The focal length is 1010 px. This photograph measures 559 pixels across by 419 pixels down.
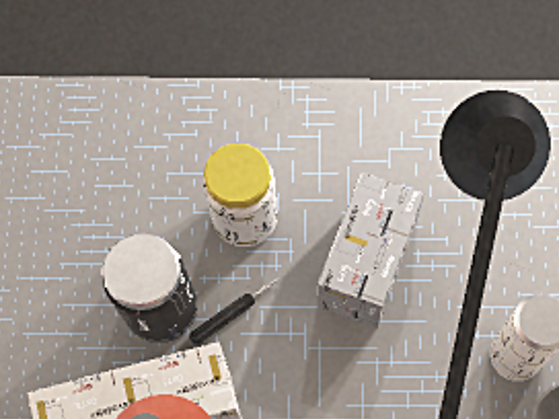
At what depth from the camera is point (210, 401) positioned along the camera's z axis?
895mm

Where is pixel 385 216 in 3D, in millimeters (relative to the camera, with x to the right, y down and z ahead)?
(102, 7, 978)

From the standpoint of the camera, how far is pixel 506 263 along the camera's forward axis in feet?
3.39

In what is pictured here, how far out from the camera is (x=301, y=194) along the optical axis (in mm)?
1071

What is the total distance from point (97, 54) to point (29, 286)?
101.9 cm

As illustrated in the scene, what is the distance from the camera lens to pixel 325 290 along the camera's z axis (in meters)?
0.96

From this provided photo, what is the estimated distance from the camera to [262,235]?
1.03 m

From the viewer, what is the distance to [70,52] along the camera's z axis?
1.99 meters

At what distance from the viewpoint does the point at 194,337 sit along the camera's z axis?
100.2 cm

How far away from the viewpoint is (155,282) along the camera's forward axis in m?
0.91

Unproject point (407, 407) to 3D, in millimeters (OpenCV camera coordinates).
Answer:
(127, 196, 981)
